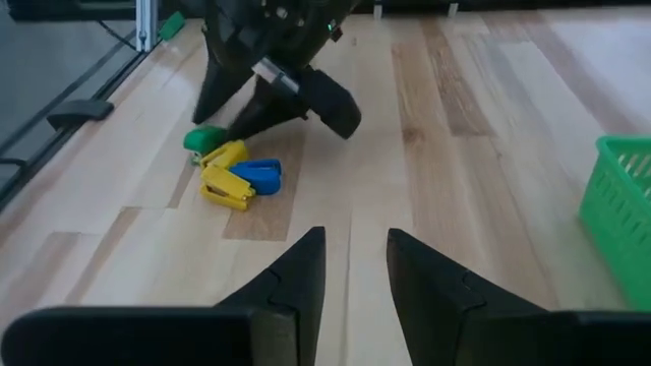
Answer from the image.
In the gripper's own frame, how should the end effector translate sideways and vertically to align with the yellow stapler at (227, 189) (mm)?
Go 83 mm to the left and 33 mm down.
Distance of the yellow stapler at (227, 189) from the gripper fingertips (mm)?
About 157 mm from the yellow stapler at (227, 189).
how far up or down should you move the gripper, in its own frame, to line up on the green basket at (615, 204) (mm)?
The TCP, moving up or down in the tool frame to center on the green basket at (615, 204), needs to go 21 mm down.
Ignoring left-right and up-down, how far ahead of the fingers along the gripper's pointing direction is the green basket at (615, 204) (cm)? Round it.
8 cm in the pointing direction.
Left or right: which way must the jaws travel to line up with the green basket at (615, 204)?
Right.
